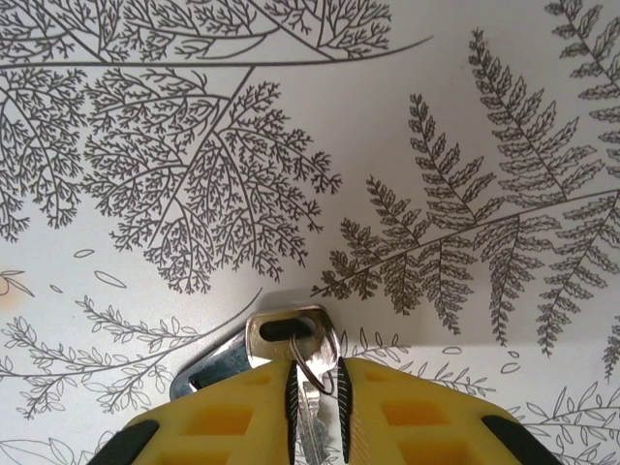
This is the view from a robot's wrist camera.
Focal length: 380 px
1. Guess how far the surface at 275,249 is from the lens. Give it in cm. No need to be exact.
10
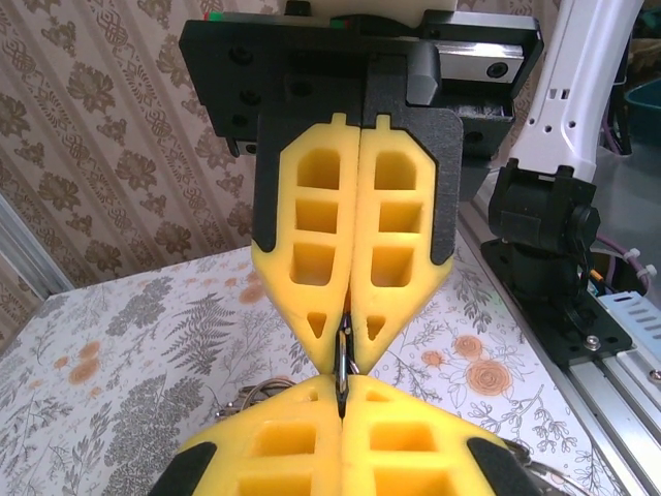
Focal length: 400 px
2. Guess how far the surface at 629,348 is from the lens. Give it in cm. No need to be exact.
36
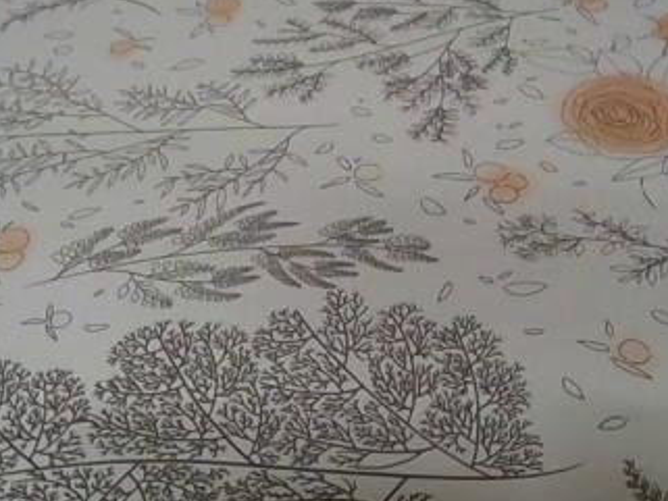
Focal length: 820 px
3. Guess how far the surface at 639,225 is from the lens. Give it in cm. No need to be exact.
23
